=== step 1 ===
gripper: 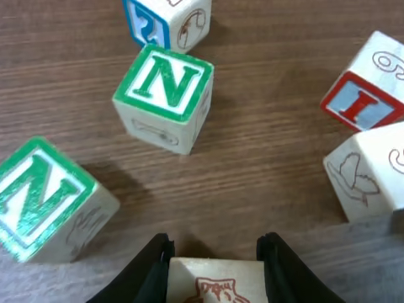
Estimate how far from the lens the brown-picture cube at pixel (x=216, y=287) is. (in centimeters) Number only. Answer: 9.0
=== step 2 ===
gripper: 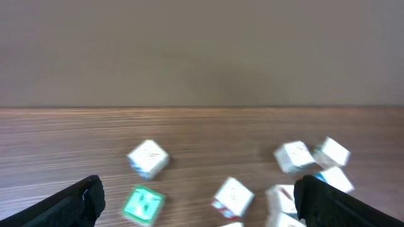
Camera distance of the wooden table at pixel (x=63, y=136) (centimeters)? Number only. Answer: 25.6
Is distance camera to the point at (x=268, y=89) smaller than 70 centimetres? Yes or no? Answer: Yes
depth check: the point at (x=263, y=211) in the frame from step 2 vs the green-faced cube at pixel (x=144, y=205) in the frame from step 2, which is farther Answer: point at (x=263, y=211) in the frame from step 2
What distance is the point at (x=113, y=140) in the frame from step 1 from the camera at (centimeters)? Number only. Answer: 12.7
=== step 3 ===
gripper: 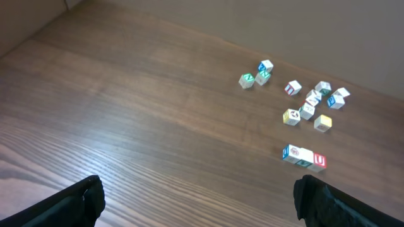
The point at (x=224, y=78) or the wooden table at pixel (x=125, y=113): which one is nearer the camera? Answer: wooden table at pixel (x=125, y=113)
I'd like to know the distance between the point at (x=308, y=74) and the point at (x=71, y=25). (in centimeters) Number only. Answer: 76.4
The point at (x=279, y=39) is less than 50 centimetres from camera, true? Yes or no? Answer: No
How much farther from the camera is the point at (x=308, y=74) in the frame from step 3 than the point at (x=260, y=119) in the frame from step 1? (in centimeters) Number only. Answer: 54.5
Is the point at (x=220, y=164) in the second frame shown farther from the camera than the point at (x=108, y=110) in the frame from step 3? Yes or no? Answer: No
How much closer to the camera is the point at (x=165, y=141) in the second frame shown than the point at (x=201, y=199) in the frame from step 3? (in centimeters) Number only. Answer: 12.2
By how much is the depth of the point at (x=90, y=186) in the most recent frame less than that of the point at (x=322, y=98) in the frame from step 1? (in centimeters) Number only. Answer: 5.4
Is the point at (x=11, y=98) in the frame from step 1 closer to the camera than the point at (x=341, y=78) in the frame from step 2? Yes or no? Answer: Yes
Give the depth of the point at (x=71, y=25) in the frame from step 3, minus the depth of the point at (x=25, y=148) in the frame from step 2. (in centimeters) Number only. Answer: 37.2
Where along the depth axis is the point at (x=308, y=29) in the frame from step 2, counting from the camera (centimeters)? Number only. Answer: 23.1
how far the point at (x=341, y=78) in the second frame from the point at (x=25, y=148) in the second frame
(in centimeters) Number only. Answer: 44.4
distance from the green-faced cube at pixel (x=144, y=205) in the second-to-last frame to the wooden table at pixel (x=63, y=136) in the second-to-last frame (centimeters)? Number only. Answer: 14.5
